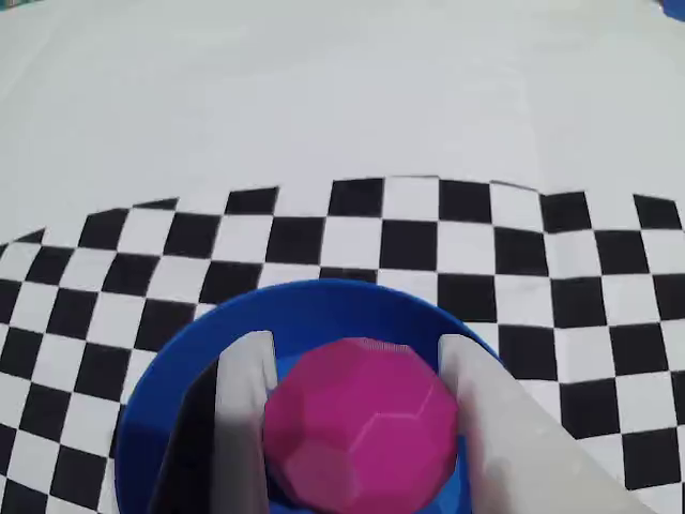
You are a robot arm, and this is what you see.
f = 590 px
the box located at (x=311, y=311) range from camera - 0.16 meters.
nearest to cam (the pink ball located at (x=363, y=423)|the spot at pixel (x=528, y=367)) - The pink ball located at (x=363, y=423).
the spot at pixel (x=582, y=35) distance from viewpoint - 0.29 meters.
distance from camera to the spot at pixel (x=137, y=375) - 0.17 meters.
closest to lens, the spot at pixel (x=489, y=307) or the spot at pixel (x=427, y=61) - The spot at pixel (x=489, y=307).
the spot at pixel (x=502, y=399) camera distance - 0.09 meters.
